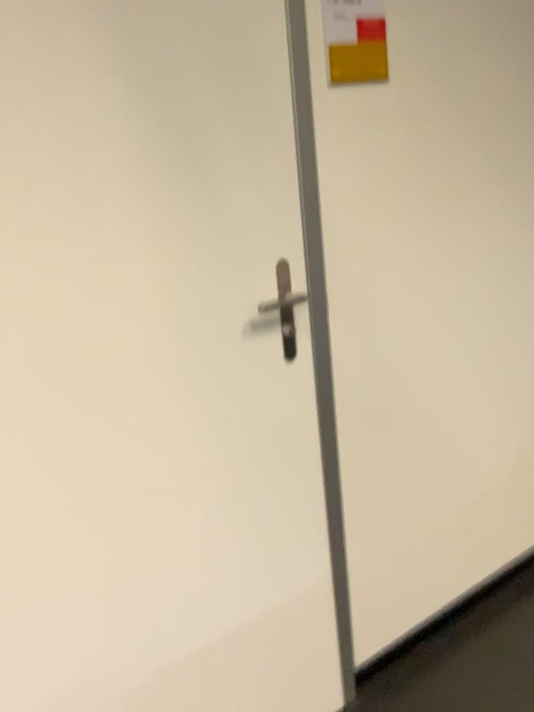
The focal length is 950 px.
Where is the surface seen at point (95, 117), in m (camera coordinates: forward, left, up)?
(1.70, 0.31, 0.43)

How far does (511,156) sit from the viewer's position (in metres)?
2.64

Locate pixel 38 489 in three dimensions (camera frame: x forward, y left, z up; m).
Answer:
(1.73, 0.41, -0.24)

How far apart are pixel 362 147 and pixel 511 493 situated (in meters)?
1.23

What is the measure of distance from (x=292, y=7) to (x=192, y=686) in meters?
1.46

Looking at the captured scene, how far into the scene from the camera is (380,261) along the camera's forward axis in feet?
7.53

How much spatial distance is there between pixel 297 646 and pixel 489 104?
149cm

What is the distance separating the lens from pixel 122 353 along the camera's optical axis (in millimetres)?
1814

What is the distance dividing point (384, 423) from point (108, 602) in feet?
2.77

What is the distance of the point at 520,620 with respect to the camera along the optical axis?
2.67m

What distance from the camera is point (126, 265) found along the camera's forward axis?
1.79 metres

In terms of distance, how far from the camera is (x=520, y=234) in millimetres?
2712

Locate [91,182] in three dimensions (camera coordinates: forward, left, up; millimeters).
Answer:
(1714, 321, 317)

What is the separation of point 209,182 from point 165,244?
0.54ft

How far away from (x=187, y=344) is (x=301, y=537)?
0.59 meters

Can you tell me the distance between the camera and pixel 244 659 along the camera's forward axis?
7.05 ft

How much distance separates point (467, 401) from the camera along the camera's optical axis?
2.62m

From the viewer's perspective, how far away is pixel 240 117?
1932 mm
